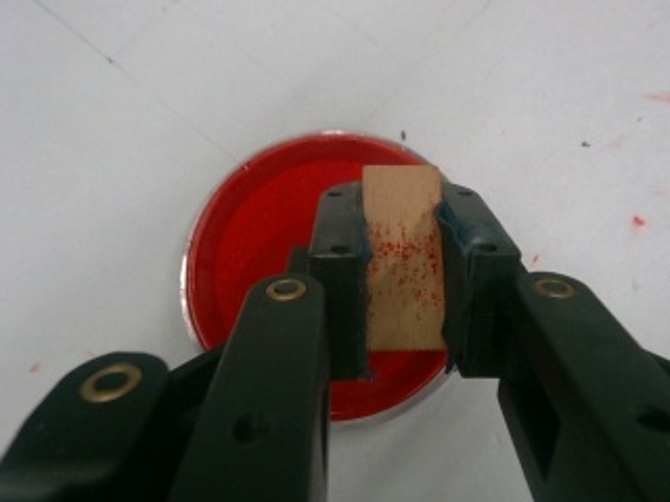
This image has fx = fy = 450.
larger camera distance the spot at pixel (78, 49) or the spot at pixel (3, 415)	the spot at pixel (78, 49)
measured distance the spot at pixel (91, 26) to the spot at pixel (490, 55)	0.13 m
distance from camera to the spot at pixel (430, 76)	0.14 m
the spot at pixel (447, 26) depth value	0.15 m
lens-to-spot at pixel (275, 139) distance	0.14 m
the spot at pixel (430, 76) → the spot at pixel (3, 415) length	0.16 m
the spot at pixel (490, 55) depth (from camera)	0.14 m
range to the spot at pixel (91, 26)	0.15 m
